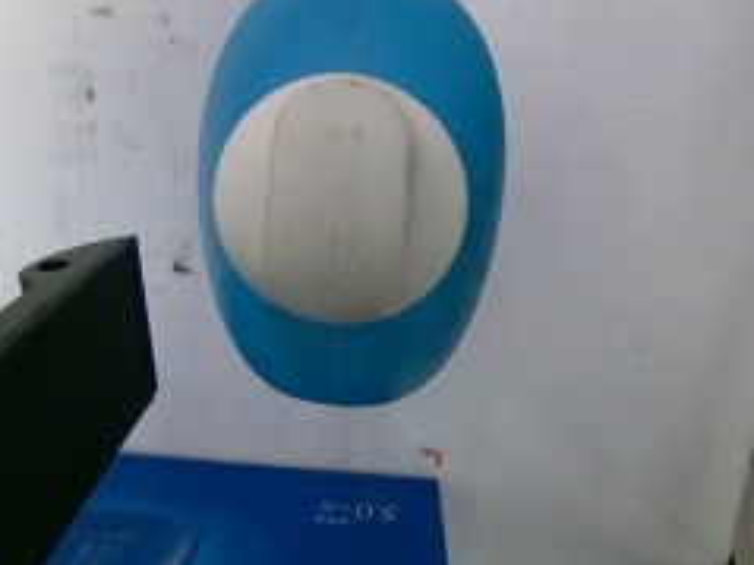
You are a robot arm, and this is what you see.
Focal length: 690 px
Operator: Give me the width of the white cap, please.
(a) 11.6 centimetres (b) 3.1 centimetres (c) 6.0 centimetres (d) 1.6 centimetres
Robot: (b)
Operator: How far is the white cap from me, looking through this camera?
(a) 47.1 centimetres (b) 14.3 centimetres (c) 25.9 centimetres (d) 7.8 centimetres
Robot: (d)
